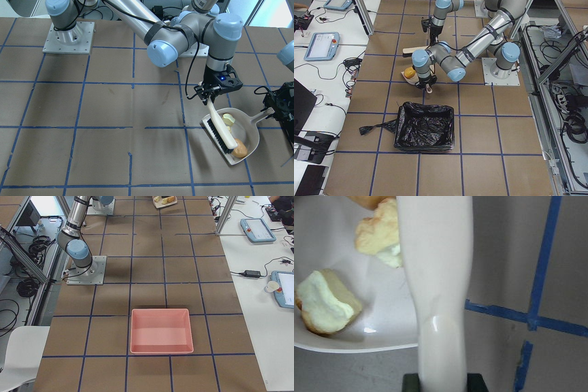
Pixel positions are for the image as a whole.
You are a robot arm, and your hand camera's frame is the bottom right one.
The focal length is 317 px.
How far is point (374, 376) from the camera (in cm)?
31.6
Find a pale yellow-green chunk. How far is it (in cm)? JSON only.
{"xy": [378, 238], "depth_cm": 29.4}
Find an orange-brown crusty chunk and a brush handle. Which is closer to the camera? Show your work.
Orange-brown crusty chunk: at (328, 301), depth ≈ 29.9 cm
Brush handle: at (434, 252), depth ≈ 16.3 cm
Comparison: 16.3 < 29.9
Answer: brush handle
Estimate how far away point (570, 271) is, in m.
0.313
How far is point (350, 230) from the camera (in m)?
0.331
